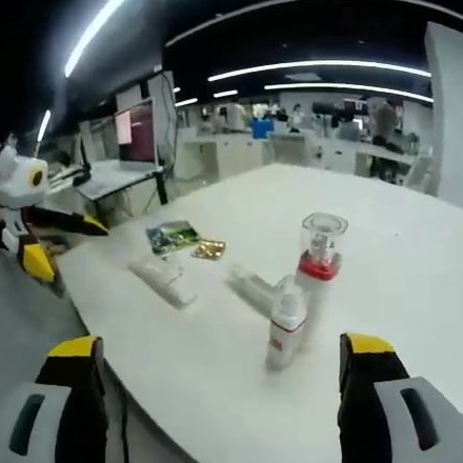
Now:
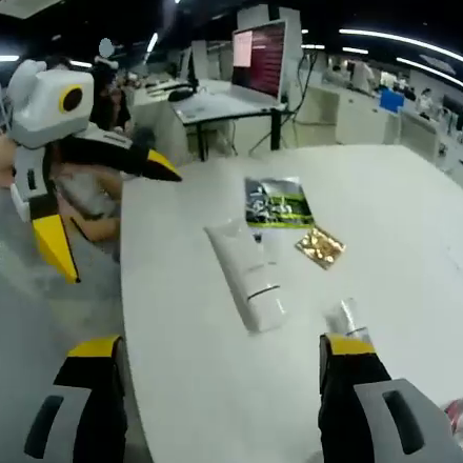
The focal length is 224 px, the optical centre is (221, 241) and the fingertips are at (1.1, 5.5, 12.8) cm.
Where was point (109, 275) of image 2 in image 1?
[69, 307]
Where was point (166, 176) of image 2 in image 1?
[99, 232]
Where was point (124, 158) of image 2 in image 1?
[69, 222]
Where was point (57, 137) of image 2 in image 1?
[28, 204]
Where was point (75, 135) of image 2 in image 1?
[35, 205]
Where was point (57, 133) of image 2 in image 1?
[29, 200]
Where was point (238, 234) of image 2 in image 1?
[150, 261]
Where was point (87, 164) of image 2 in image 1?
[45, 227]
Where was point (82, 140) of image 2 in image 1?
[41, 209]
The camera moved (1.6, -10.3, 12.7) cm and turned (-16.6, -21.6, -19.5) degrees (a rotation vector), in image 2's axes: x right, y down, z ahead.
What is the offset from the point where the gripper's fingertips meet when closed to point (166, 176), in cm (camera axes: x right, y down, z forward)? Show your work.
Same point in image 1: (99, 232)
Lens distortion: too large to triangulate
Depth ≈ 23.5 cm
Right of the camera ≈ -6.0 cm
Down from the camera ≈ -7.2 cm
From the fingertips = (right, down, depth) − fingertips = (-6.0, -7.2, 23.5) − (1.1, 5.5, 12.8) = (-7.1, -12.7, 10.7) cm
Is that point where the fingertips would close? no
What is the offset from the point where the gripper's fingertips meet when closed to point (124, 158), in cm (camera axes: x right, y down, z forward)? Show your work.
Same point in image 1: (69, 222)
Lens distortion: too large to triangulate
Depth ≈ 21.1 cm
Right of the camera ≈ -10.3 cm
Down from the camera ≈ -8.8 cm
From the fingertips = (right, down, depth) − fingertips = (-10.3, -8.8, 21.1) − (1.1, 5.5, 12.8) = (-11.4, -14.3, 8.3) cm
Is that point where the fingertips would close? no
